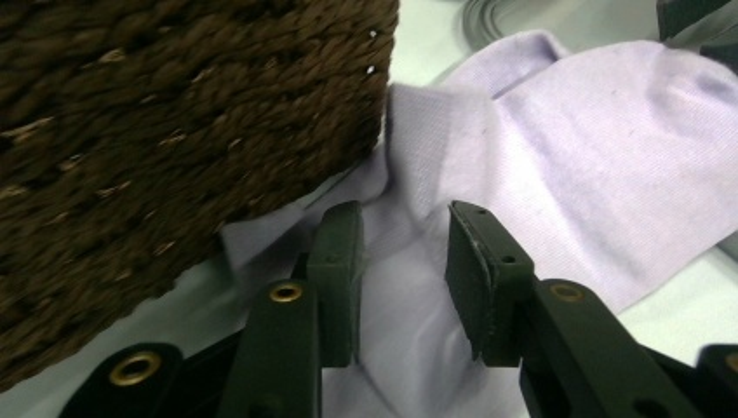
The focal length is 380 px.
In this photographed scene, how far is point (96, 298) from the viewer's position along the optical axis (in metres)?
0.09

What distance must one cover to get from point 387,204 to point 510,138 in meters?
0.05

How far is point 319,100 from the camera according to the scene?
3.73 inches

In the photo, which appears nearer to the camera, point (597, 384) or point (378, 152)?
point (597, 384)

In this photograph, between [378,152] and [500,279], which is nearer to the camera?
[500,279]

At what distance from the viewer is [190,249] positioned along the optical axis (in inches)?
3.97

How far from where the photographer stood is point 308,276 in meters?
0.07

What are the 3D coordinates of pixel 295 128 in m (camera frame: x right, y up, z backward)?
(-0.019, 0.021, -0.097)

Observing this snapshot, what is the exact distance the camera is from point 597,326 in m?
0.06

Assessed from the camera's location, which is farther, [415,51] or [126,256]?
[415,51]

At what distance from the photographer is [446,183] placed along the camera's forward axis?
0.10 metres

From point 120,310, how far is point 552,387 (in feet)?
0.33

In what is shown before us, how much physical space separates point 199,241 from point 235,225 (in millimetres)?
11

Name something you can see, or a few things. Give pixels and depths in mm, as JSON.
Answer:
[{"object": "sock", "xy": [566, 157], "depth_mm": 113}]

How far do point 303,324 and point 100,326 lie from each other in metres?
0.07

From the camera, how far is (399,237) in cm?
10.0

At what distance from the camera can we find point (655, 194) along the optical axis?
10.9cm

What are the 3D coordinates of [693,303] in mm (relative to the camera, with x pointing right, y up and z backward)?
(104, -30, -119)
